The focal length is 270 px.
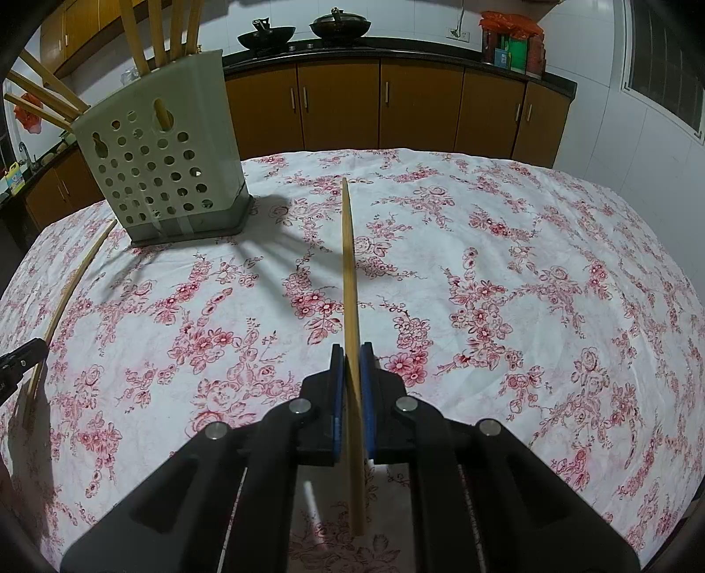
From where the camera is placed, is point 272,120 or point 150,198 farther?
point 272,120

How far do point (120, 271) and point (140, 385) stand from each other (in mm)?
126

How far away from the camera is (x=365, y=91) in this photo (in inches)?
39.38

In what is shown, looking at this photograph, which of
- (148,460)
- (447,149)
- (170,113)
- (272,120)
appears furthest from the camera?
(447,149)

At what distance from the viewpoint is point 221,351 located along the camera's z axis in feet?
0.431

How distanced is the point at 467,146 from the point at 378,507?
153.1cm

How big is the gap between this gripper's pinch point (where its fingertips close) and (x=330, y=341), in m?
0.016

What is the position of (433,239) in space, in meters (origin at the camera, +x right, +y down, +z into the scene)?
(0.060, -0.035, 0.189)

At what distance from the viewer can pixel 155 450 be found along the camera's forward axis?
3.61 inches

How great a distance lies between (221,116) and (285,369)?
6.81 inches

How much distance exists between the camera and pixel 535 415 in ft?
0.331

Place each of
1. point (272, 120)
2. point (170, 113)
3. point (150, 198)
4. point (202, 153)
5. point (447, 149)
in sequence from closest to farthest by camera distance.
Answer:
1. point (170, 113)
2. point (202, 153)
3. point (150, 198)
4. point (272, 120)
5. point (447, 149)

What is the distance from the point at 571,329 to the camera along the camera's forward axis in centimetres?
13.1

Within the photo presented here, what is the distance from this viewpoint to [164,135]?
0.411ft

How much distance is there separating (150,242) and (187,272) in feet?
0.248

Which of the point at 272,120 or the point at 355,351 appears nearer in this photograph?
the point at 355,351

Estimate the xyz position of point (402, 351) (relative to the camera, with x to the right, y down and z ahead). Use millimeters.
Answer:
(26, 32, 131)

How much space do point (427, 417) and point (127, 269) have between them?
249mm

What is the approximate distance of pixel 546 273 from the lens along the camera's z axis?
0.165m

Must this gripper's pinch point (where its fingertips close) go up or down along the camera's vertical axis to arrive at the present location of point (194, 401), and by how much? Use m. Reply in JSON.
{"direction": "down", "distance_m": 0.021}

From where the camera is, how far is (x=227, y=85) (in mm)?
899

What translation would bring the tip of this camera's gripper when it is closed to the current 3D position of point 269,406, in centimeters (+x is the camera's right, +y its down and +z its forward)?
(-3.9, 1.9, -1.6)

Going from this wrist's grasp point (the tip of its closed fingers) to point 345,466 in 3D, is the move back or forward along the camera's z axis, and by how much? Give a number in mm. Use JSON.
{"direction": "back", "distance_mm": 33}

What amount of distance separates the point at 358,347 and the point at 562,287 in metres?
0.159

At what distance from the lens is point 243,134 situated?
3.647 feet

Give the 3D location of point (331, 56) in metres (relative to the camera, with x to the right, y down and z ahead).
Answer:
(-0.085, -1.010, 0.859)
